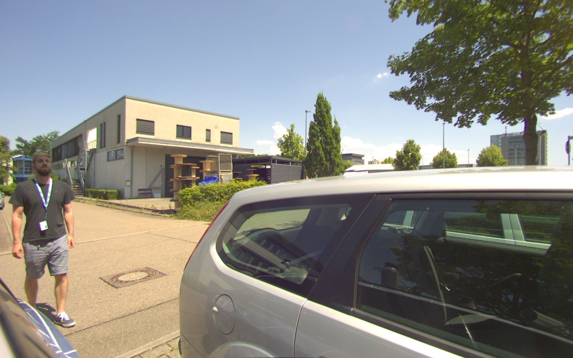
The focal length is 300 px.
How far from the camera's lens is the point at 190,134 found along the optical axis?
31.2 meters

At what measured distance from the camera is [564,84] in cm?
660

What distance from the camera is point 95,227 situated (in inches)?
417

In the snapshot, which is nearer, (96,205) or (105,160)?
(96,205)

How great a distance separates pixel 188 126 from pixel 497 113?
27.4 m

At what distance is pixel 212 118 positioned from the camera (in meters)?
33.0

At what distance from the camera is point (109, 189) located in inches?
1167

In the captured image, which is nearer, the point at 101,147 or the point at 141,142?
the point at 141,142

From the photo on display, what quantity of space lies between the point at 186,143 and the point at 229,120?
608 centimetres

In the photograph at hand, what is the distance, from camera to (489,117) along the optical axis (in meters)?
9.83

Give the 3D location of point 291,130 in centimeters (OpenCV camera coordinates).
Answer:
(108, -541, 3510)

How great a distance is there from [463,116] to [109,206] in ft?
71.9

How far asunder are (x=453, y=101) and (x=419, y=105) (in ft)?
5.90

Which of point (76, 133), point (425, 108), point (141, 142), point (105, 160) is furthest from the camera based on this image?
point (76, 133)

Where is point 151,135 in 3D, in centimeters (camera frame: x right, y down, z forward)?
(-1243, -389, 2836)

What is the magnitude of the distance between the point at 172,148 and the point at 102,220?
1556cm

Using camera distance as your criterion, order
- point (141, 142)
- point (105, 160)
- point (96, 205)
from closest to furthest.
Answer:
1. point (96, 205)
2. point (141, 142)
3. point (105, 160)

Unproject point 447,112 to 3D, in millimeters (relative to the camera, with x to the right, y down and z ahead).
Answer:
(5724, -2218, 10295)

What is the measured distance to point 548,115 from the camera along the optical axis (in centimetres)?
956

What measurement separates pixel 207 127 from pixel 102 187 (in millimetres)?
12833

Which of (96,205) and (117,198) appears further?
(117,198)

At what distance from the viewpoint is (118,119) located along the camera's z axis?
94.0 ft

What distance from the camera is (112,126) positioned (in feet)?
97.0
